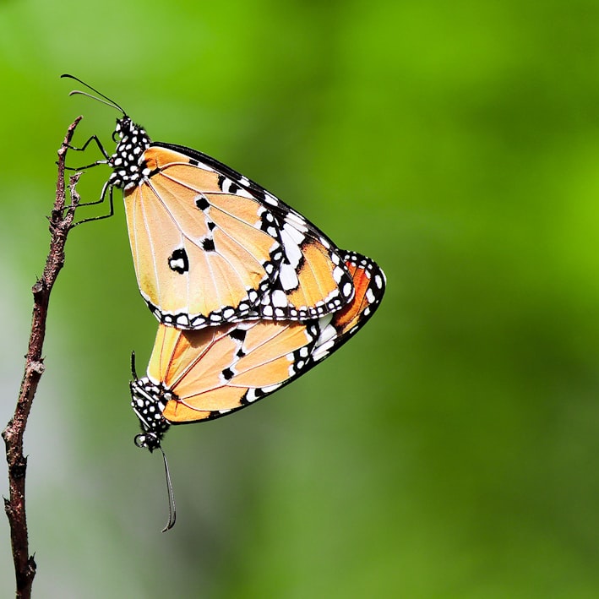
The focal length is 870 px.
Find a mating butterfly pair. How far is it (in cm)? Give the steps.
Pixel: (225, 281)
Endpoints: (69, 75), (282, 383)
Size in the image = √((282 - 69)² + (383 - 75)²) = 374 px
Real size ≈ 5.6 cm
Distance from the camera = focal length · real size / size in the image = 870 · 5.6 / 374 = 13.0 cm
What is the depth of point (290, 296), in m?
0.129
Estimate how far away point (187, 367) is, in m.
0.131
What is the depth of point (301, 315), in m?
0.128
